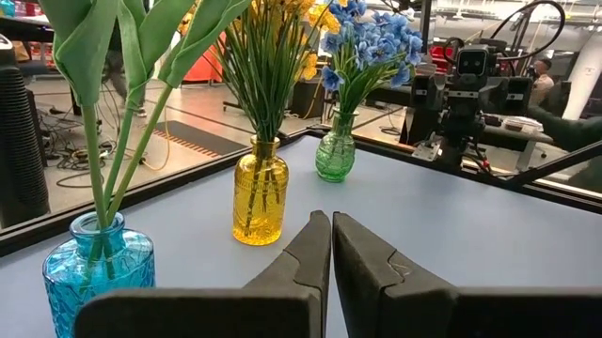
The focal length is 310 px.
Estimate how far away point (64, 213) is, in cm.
34.4
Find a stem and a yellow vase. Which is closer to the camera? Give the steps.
Stem: at (88, 111), depth ~ 16.6 cm
Yellow vase: at (261, 169), depth ~ 34.1 cm
Comparison: 16.6 < 34.1
Closer to the camera: stem
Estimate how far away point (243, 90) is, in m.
0.309
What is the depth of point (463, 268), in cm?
37.4
